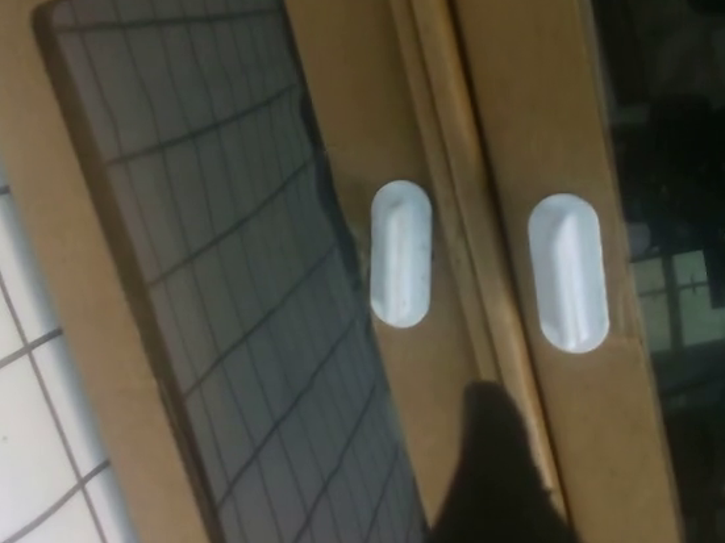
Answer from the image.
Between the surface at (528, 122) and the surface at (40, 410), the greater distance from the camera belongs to the surface at (40, 410).
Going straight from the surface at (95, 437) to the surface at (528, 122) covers 179 mm.
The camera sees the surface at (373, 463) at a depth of 229 mm.
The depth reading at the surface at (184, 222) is 229 mm.
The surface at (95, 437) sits 269 mm from the camera.
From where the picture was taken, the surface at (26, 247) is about 258 mm away.
